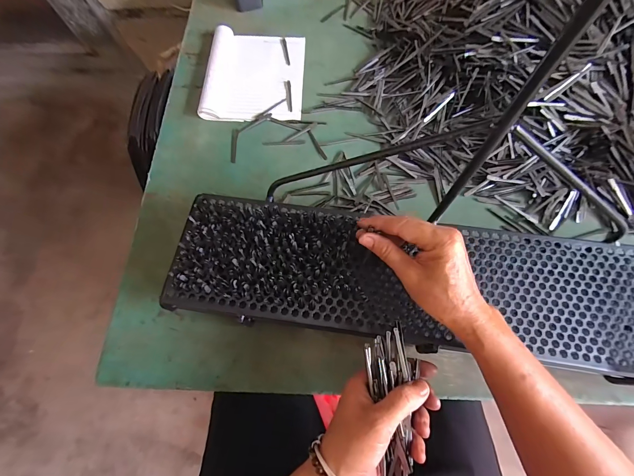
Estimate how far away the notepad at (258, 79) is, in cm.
53.1
